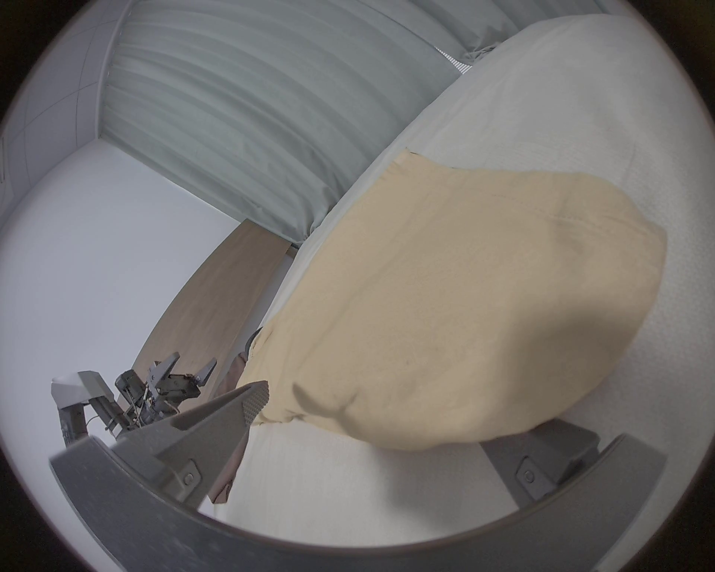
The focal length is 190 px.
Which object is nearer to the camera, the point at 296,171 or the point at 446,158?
the point at 446,158

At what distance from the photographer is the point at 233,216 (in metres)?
1.22

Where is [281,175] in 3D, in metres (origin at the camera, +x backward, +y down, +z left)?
(-1.025, -0.676, 0.454)

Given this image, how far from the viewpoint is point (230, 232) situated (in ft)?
3.85

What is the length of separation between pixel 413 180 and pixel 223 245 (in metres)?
1.27

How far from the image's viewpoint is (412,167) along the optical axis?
0.17 m

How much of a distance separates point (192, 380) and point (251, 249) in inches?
41.07

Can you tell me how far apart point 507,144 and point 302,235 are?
1.34 meters

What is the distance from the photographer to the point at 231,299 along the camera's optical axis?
94.4 centimetres

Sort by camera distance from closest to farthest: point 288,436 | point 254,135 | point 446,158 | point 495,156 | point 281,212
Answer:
point 495,156, point 288,436, point 446,158, point 254,135, point 281,212

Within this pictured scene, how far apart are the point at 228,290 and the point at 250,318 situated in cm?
20.3

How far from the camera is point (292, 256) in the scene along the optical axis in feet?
4.45

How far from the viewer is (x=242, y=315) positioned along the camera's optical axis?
944mm

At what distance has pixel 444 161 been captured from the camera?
0.637 feet

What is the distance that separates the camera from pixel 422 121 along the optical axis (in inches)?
18.89

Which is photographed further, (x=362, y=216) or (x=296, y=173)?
(x=296, y=173)

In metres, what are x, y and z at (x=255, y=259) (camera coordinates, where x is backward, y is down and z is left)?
(-1.145, -0.174, 0.649)

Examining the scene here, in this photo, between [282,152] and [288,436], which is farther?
[282,152]

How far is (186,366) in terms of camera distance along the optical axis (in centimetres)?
66.0

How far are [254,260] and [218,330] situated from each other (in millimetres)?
495

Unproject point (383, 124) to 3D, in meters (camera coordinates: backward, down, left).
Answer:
(-0.773, -0.796, -0.130)

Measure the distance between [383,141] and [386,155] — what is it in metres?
0.35

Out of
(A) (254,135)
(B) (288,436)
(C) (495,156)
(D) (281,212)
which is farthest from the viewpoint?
(D) (281,212)
